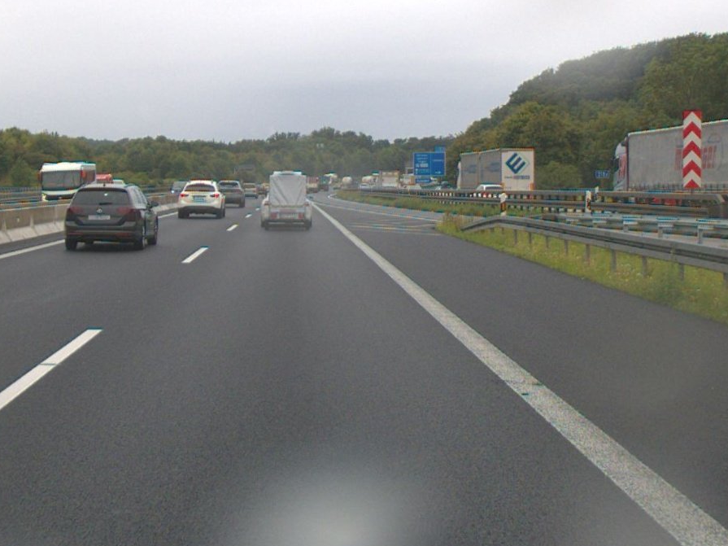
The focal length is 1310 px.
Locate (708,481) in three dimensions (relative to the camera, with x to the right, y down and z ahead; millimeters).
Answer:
(1794, 1028, 6991)

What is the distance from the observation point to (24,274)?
2173cm

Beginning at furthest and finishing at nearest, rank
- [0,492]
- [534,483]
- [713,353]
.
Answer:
[713,353] > [534,483] > [0,492]

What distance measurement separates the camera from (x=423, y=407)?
9.32 m

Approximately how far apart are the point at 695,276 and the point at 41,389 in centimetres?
1316

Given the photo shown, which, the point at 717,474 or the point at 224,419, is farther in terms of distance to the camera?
the point at 224,419

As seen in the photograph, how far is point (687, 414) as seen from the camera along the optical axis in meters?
9.21

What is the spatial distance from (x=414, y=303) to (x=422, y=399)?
25.8 feet

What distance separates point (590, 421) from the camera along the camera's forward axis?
29.2ft

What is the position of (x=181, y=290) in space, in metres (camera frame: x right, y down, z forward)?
(-2.64, 0.25, 18.97)

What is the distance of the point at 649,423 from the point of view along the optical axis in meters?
8.83

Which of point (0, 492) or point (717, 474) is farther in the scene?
point (717, 474)

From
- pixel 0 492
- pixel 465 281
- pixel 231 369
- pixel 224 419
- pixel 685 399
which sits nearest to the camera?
pixel 0 492

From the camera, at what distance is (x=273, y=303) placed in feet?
56.5

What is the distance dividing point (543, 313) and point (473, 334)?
8.87 ft

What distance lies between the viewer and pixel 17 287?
1906cm

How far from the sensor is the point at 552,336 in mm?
13829

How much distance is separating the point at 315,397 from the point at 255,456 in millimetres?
2144

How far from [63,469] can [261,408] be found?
7.22 feet

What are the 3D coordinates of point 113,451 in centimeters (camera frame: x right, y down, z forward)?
(-145, 98, 762)

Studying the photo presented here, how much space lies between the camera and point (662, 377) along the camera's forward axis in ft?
35.9

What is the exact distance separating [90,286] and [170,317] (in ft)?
15.5
